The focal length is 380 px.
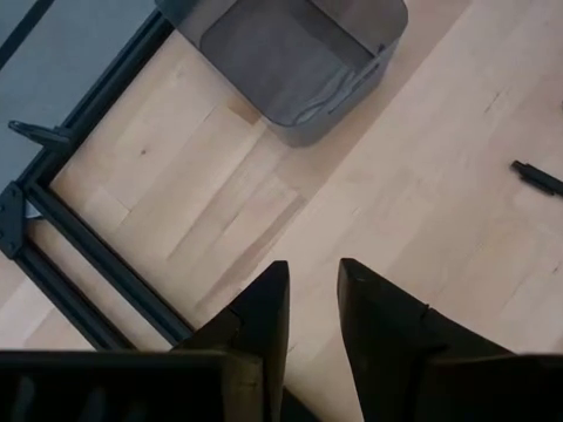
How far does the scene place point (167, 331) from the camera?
1.125ft

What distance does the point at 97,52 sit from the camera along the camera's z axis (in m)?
1.46

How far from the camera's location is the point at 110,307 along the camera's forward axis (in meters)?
0.37

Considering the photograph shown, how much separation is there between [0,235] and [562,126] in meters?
0.55

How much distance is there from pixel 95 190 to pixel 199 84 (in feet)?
0.52

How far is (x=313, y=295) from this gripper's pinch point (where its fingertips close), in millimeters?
246

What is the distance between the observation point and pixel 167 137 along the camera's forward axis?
396mm

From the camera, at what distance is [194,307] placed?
36.3 cm

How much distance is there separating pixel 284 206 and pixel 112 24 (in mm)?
1493

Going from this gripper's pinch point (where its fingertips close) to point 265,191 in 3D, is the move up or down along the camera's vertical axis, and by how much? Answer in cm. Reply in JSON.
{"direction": "up", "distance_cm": 3.9}

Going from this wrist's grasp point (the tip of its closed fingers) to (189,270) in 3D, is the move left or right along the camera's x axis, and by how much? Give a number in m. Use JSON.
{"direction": "left", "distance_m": 0.097}

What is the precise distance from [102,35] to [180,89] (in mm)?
1350

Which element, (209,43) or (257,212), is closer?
(257,212)

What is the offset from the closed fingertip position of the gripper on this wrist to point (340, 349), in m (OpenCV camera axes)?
(0.046, 0.103, 0.228)

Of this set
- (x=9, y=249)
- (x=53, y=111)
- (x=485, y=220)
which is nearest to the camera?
(x=485, y=220)

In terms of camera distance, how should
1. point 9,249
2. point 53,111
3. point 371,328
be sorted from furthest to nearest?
point 53,111, point 9,249, point 371,328

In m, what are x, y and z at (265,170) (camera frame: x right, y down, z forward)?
(-0.016, -0.040, 0.374)

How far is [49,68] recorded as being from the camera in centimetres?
148.4

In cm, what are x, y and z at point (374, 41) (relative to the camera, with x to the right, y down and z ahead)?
(9.1, -16.6, 37.5)

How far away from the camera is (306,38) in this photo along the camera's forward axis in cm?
38.9

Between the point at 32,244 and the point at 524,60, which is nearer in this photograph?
the point at 524,60

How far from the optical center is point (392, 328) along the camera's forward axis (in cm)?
6.8

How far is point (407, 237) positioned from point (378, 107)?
127mm

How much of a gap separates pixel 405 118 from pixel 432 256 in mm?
130

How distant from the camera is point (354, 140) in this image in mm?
366

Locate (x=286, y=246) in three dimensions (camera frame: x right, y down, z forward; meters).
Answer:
(0.005, 0.034, 0.359)
